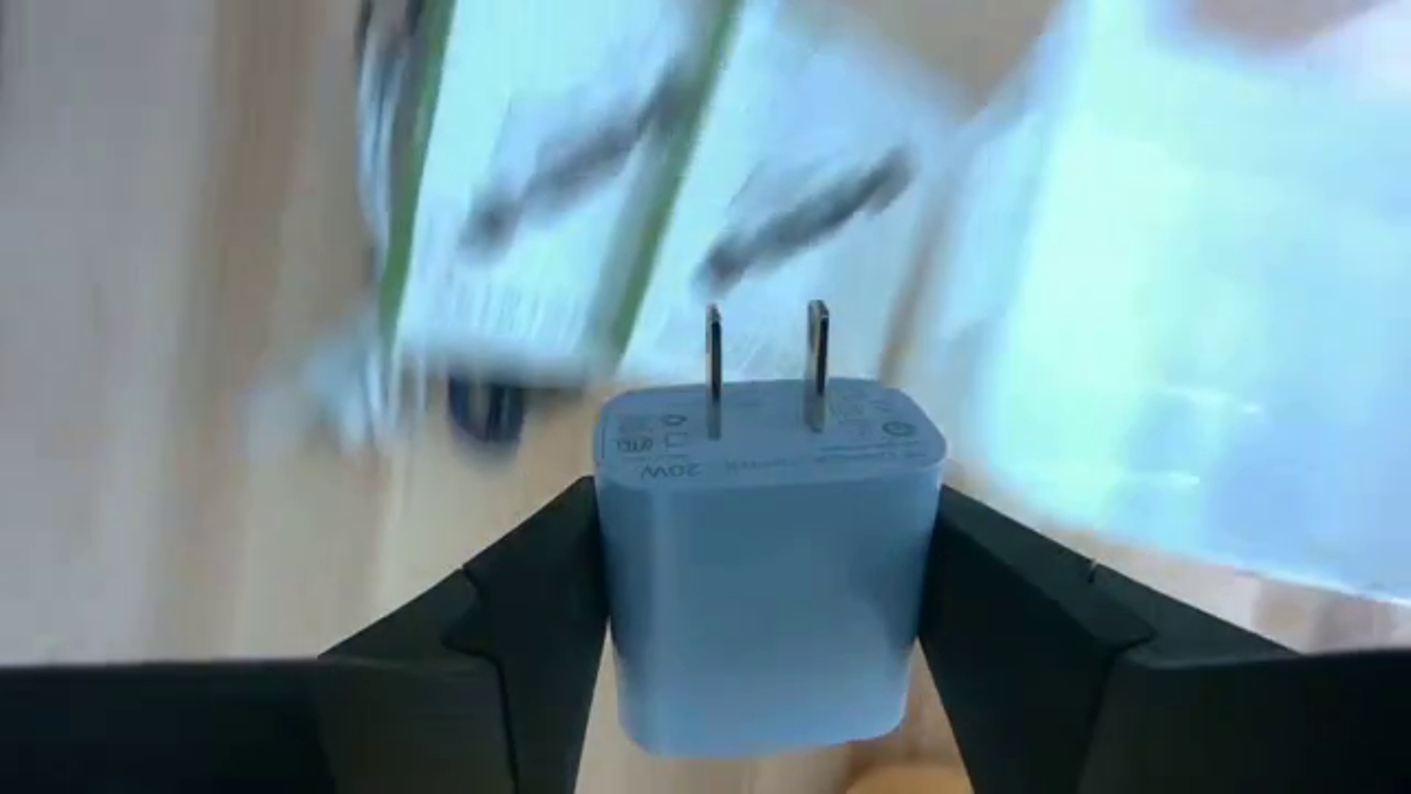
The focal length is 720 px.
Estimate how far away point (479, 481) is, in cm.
23.6
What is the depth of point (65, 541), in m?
0.224
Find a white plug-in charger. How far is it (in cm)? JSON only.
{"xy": [772, 475], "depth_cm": 7.9}
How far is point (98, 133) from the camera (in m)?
0.222
